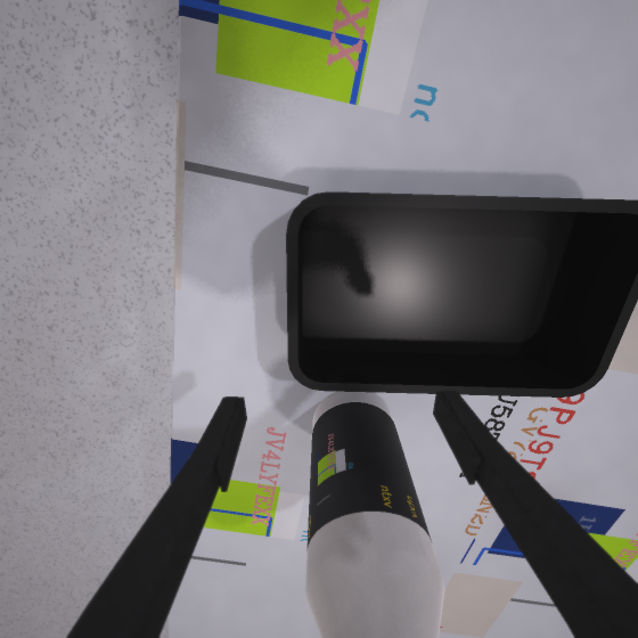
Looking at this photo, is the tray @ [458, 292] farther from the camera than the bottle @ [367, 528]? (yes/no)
Yes.
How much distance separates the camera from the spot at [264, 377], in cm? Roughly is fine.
About 21 cm.
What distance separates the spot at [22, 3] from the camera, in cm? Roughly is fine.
About 62 cm.
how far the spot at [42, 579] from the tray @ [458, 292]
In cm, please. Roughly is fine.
About 205 cm.
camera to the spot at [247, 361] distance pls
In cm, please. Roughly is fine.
About 20 cm.
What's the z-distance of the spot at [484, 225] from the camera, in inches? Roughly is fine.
About 7 in.
